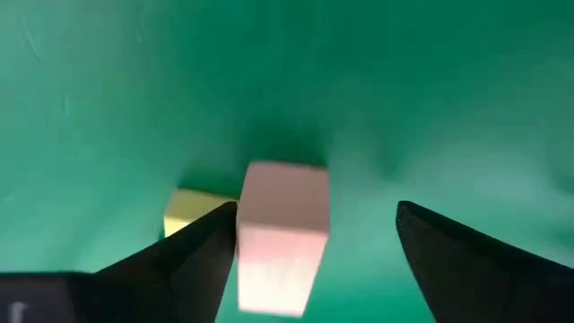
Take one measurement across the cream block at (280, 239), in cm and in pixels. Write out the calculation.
Actual size: about 2.7 cm
Opposite edges: (237, 239), (327, 239)
Size in pixels = 327 - 237 = 90 px
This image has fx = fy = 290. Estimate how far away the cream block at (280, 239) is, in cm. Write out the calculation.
Depth = focal length * actual size / size in pixels = 290 * 2.7 / 90 = 8.7 cm
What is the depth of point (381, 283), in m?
0.16
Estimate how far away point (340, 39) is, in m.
0.07
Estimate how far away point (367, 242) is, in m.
0.13
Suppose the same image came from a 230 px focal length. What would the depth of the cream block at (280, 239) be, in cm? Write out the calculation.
Depth = focal length * actual size / size in pixels = 230 * 2.7 / 90 = 6.9 cm
